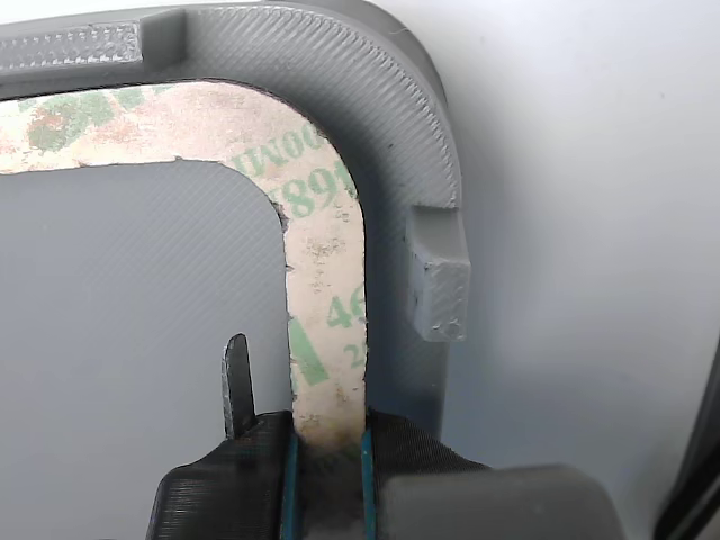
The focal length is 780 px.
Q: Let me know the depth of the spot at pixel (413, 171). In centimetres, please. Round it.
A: 11 centimetres.
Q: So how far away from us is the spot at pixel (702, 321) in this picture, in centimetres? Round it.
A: Depth: 18 centimetres.
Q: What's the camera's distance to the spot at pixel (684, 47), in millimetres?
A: It's about 153 millimetres away.
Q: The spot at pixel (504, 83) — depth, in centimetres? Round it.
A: About 16 centimetres from the camera.
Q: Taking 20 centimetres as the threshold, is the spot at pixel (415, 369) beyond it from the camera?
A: No
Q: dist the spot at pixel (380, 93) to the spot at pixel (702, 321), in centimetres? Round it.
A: 12 centimetres
